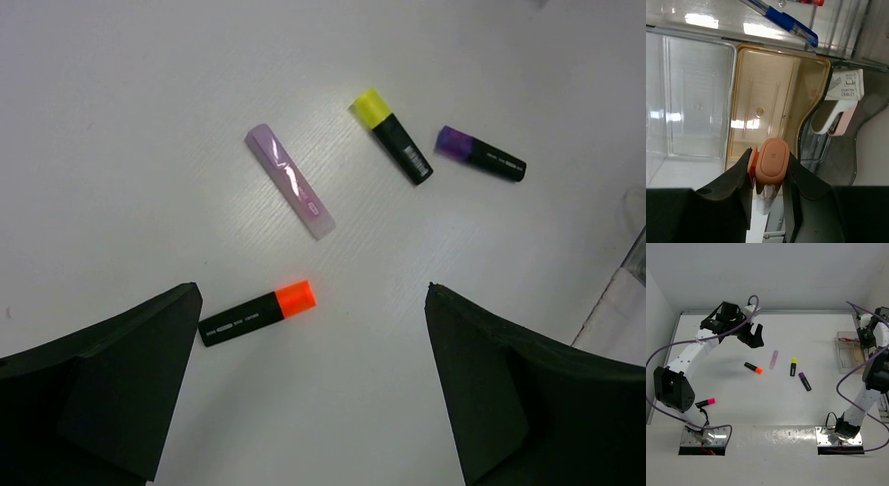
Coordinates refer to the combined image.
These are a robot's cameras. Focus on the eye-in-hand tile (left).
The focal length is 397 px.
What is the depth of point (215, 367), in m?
0.35
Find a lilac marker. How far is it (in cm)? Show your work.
Pixel: (289, 181)
Edges: (252, 127), (326, 234)
Span in pixels = √((326 - 252)² + (234 - 127)²) = 130 px
Physical span ≈ 11.8 cm
Distance from the camera = focal length × physical span / span in pixels = 397 × 11.8 / 130 = 36.0 cm
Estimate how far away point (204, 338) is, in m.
0.34
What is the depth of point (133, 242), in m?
0.34
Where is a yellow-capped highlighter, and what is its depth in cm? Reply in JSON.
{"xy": [391, 135], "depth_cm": 38.6}
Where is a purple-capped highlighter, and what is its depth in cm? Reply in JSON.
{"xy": [481, 155], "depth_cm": 40.9}
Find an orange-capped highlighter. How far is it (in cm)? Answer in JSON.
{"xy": [257, 313], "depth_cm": 35.0}
